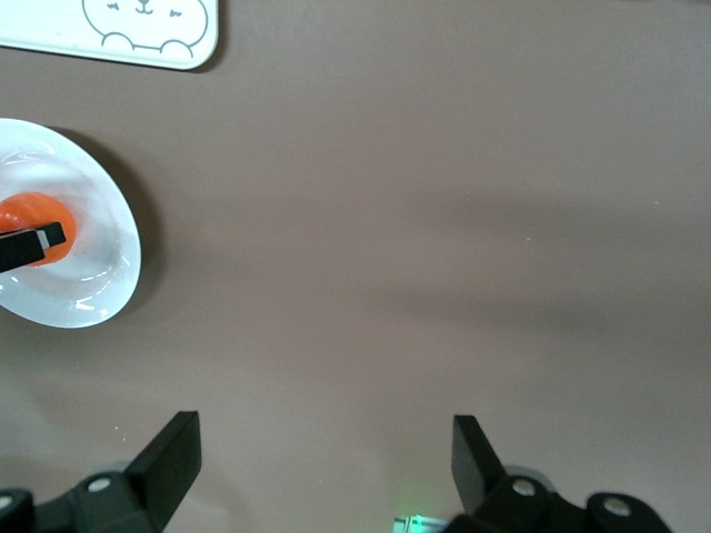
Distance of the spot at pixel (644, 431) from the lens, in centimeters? 49.4
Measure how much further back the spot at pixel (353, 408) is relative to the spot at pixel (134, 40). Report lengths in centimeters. 13.7
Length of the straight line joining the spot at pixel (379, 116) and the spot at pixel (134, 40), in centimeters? 23.4
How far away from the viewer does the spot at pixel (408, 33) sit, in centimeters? 36.7
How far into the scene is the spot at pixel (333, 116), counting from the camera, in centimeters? 39.9
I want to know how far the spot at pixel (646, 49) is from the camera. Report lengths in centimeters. 35.2
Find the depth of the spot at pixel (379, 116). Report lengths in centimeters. 39.5
